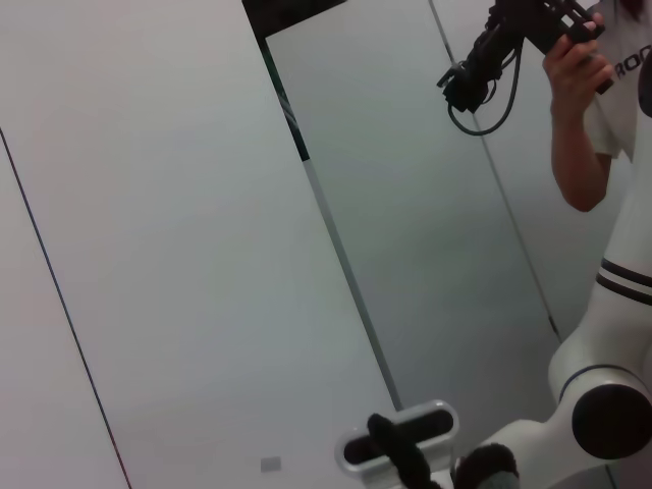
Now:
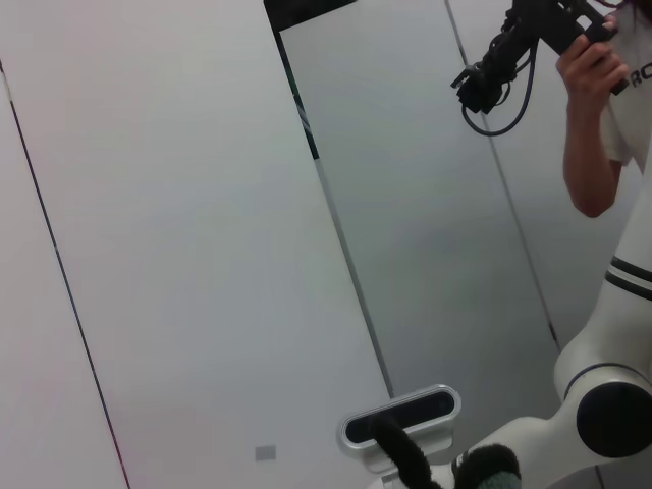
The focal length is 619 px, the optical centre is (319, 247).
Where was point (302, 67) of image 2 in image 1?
[290, 72]
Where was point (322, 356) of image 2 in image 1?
[322, 362]
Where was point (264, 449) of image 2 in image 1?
[269, 460]
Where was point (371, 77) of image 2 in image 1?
[359, 80]
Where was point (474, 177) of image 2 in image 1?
[466, 175]
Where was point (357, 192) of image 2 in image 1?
[350, 194]
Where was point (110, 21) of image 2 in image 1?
[95, 36]
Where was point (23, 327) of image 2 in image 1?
[21, 347]
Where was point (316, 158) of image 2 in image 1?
[306, 159]
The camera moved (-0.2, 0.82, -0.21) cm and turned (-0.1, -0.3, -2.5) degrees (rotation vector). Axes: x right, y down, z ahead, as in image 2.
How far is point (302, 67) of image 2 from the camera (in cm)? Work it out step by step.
In image 1: (290, 72)
Lens distortion: small
Without the rotation = (290, 72) rotated by (0.1, 0.3, 2.5) degrees = (301, 70)
Disparity in y = 70 − 67 = 3 px, too small to triangulate
Depth ≈ 138.8 cm
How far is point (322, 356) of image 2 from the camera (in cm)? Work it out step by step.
In image 1: (322, 362)
Lens distortion: small
Without the rotation = (322, 362) rotated by (0.1, 0.3, 2.5) degrees = (320, 361)
Disparity in y = 361 − 356 = 5 px, too small to triangulate
Depth ≈ 88.8 cm
